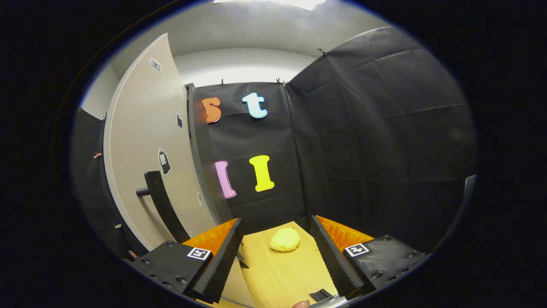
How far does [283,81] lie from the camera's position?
1352 millimetres

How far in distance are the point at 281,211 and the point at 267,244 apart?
470 mm

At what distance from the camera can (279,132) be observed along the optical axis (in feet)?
4.024

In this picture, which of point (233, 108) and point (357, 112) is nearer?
point (357, 112)

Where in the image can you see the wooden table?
[282, 273]

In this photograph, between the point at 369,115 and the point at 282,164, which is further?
the point at 282,164

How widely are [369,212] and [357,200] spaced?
0.130m

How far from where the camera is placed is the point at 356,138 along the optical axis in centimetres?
67.8

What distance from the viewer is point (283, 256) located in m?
0.542

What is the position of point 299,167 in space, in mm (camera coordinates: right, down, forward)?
(236, 102, 1259)

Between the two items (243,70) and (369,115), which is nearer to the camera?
(369,115)

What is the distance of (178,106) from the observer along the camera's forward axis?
30.9cm

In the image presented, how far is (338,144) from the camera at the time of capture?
822 millimetres

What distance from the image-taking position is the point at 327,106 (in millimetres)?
838

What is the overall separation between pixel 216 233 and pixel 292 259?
66.0 cm

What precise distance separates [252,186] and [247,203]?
17.1 cm

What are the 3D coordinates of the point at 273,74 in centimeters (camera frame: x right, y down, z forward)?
(-1.4, -108.1, 131.9)

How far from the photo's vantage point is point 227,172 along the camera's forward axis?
3.305 ft
